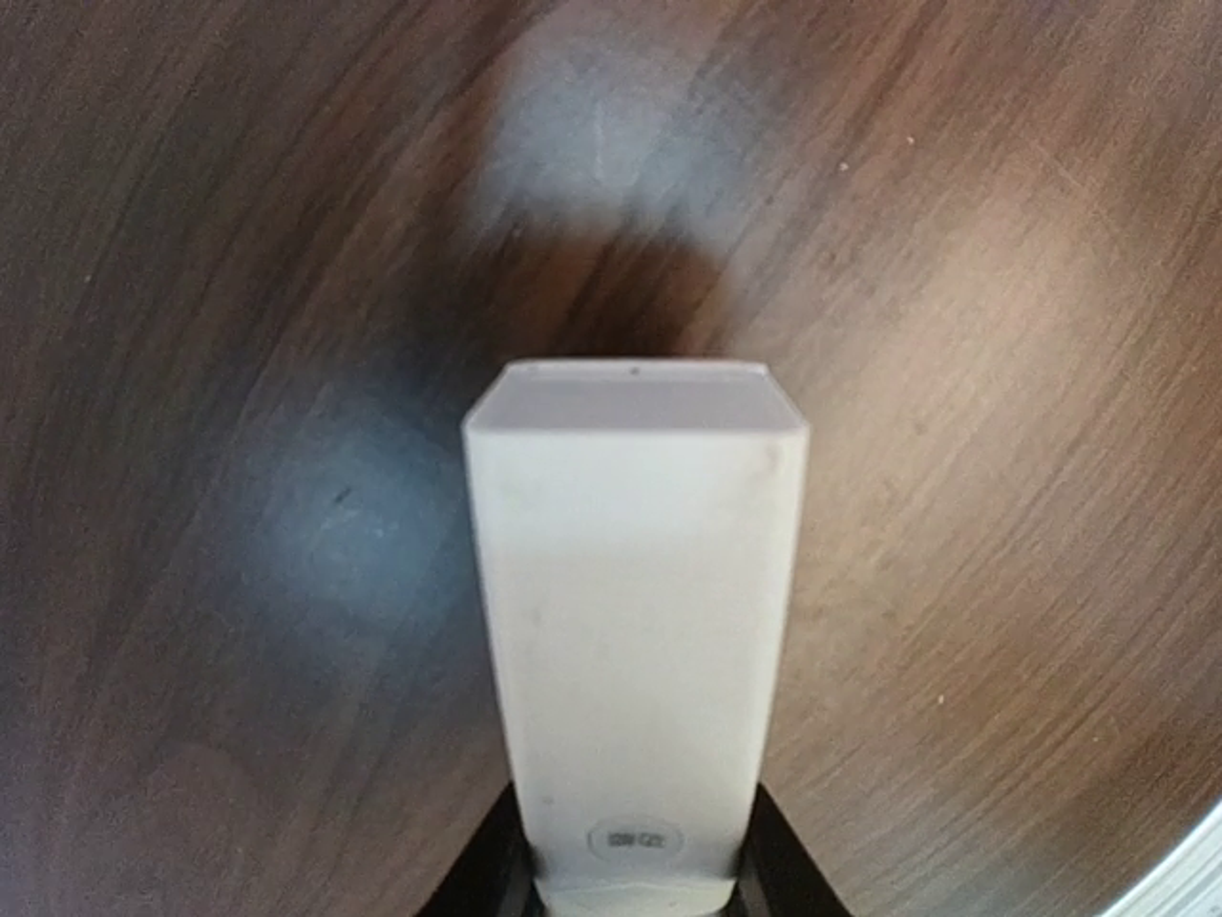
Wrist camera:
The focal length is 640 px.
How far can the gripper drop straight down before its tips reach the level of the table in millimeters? 15 mm
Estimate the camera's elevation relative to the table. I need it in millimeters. 86 mm
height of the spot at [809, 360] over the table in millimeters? 0 mm
